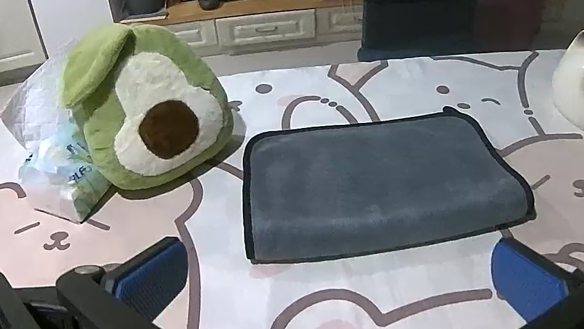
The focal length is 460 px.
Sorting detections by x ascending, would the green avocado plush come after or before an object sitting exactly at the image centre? before
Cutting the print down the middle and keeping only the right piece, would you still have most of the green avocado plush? no
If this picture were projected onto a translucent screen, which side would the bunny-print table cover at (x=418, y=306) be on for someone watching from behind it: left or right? left
